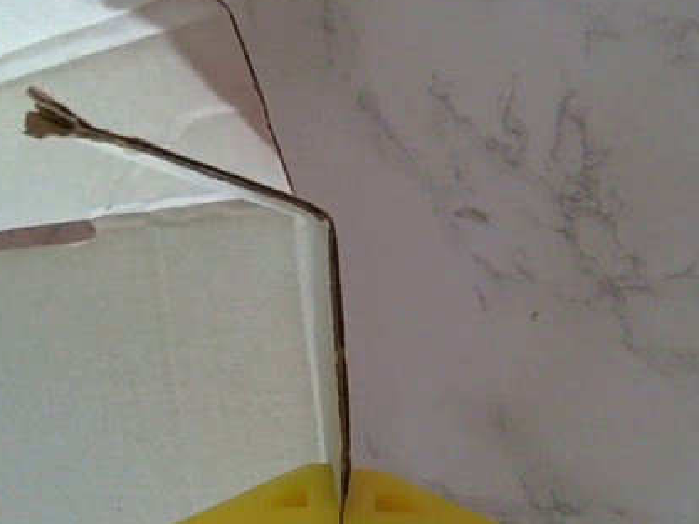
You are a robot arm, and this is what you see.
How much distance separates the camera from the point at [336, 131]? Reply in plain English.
Approximately 238 mm.
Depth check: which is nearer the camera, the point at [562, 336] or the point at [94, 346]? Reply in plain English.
Looks like the point at [94, 346].
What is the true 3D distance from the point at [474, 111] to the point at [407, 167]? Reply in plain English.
Somewhere around 34 mm.
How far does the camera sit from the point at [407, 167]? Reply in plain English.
246 mm from the camera.
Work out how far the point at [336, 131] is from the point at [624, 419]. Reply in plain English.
Estimated: 172 mm.
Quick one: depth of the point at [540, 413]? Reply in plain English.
That's 271 mm.
